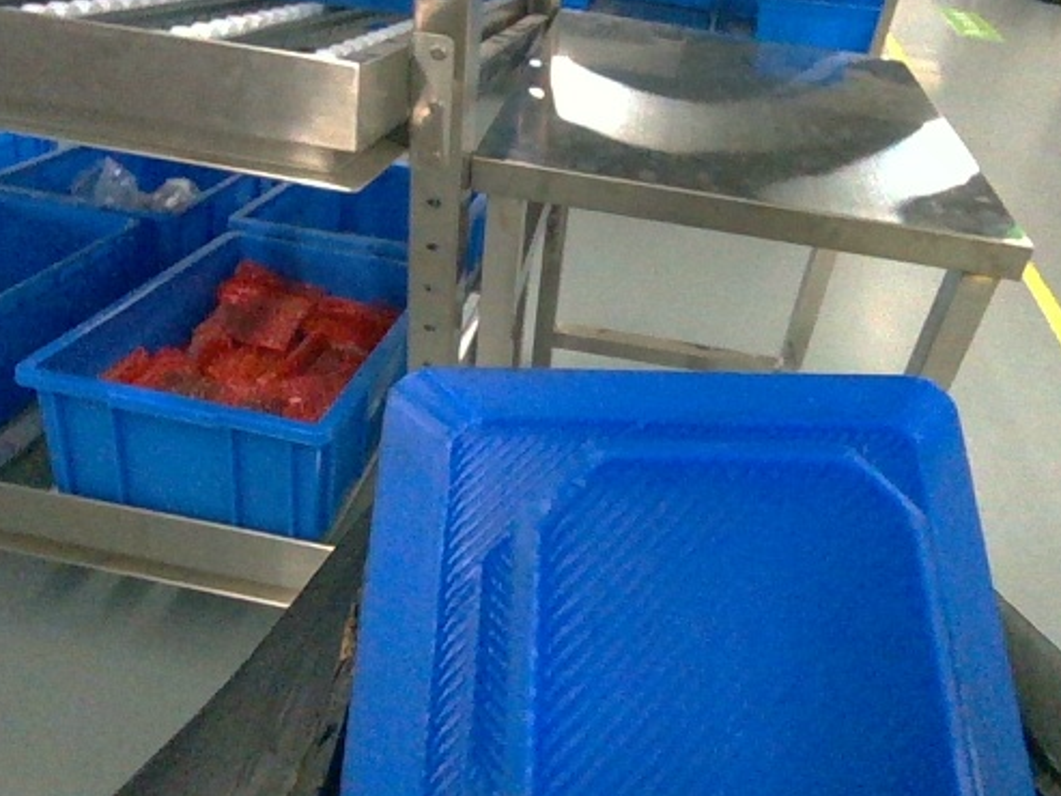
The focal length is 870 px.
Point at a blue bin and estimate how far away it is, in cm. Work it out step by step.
Pixel: (655, 588)
Edges: (366, 587), (991, 587)
Size in the image = 991 - 366 = 625 px
Actual size ≈ 4.7 cm
Depth = focal length * actual size / size in the image = 870 * 4.7 / 625 = 6.5 cm
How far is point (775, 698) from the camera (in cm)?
6.3
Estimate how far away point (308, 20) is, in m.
1.072
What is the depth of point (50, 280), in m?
1.138
